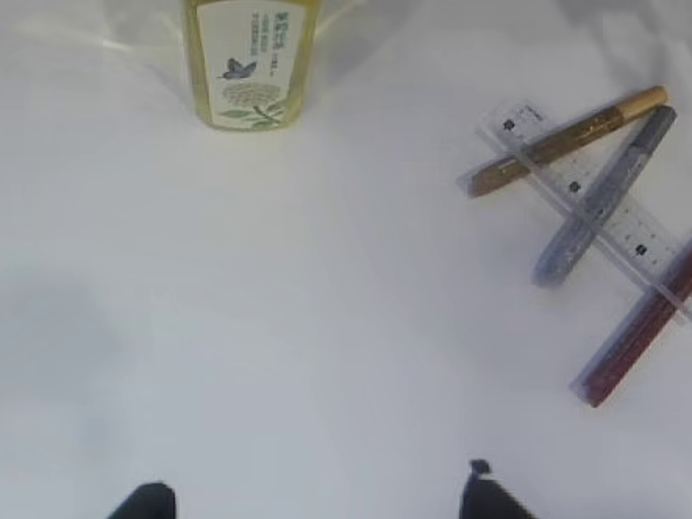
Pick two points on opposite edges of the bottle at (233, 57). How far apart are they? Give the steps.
Physical size ~ 5.7 cm
Opposite edges: (188, 57), (310, 57)
Apparent size = 310 - 188 = 122 px
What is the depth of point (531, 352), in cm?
42.6
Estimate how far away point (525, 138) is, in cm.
44.4
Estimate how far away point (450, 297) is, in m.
0.427
